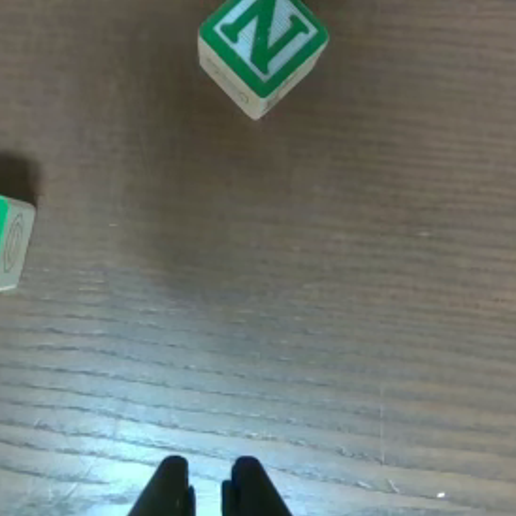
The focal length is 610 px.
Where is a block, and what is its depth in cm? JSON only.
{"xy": [264, 38], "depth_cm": 18.2}
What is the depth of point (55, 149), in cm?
21.4
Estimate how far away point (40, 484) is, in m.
0.220
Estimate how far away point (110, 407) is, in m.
0.218
